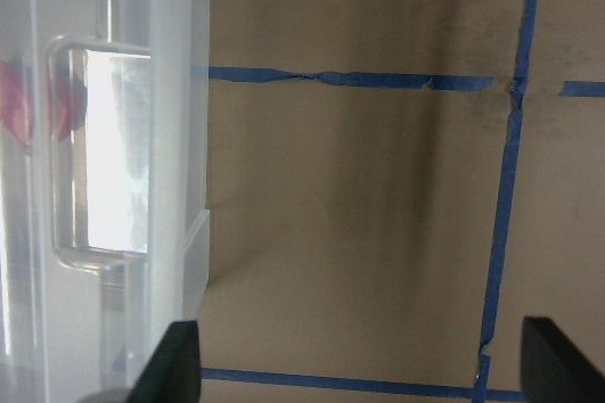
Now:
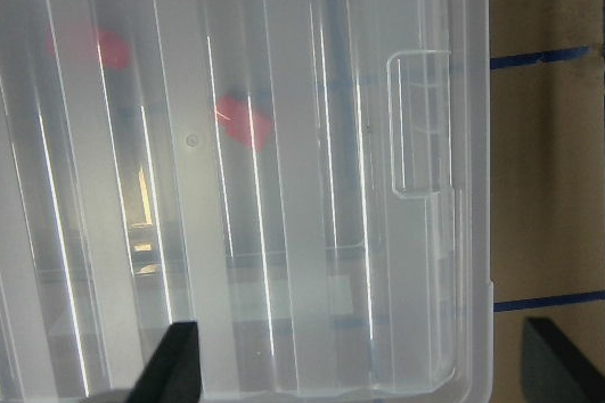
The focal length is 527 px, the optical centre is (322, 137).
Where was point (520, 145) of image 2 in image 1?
[386, 190]
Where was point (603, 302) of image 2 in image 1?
[467, 401]
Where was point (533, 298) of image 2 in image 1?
[380, 381]
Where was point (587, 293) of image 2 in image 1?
[448, 387]
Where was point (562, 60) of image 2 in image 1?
[455, 91]
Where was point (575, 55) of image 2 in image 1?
[474, 86]
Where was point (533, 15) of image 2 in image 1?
[426, 24]
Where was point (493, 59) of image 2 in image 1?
[366, 74]
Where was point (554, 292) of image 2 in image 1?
[407, 378]
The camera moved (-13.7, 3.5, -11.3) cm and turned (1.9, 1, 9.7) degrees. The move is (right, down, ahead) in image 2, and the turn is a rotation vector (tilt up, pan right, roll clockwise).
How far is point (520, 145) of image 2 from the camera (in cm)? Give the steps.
Same point in image 1: (386, 190)
Lens distortion: small
Without the rotation = (386, 190) rotated by (-1.9, -1, -9.7) degrees = (386, 197)
Disparity in x = 386 - 520 = -134 px
Pixels from centre = 386 - 322 = 64 px
Depth = (focal length · move right - pixels from centre · move ahead) / disparity = (527 · (-13.7) - 64 · (-11.3)) / (-134) = (-7219.9 - (-723.2)) / (-134) = -6496.7 / (-134) = 48.5 cm
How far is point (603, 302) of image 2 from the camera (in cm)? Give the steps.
Same point in image 1: (467, 401)
Lens distortion: small
Without the rotation = (467, 401) rotated by (-1.9, -1, -9.7) degrees = (504, 394)
Disparity in x = 504 - 603 = -99 px
Pixels from centre = 504 - 322 = 182 px
Depth = (focal length · move right - pixels from centre · move ahead) / disparity = (527 · (-13.7) - 182 · (-11.3)) / (-99) = (-7219.9 - (-2056.6)) / (-99) = -5163.3 / (-99) = 52.2 cm
